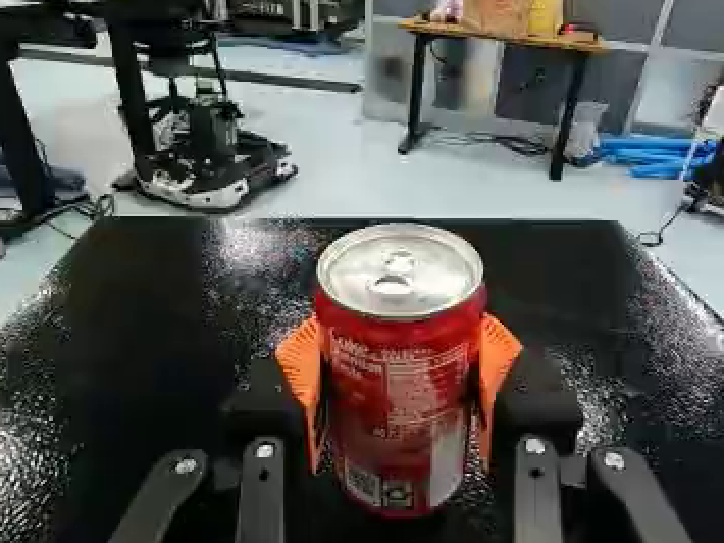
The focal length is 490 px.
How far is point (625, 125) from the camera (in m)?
3.039
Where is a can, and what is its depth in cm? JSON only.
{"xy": [402, 290], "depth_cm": 15.7}
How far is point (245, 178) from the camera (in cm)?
210.1
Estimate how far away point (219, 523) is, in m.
0.117
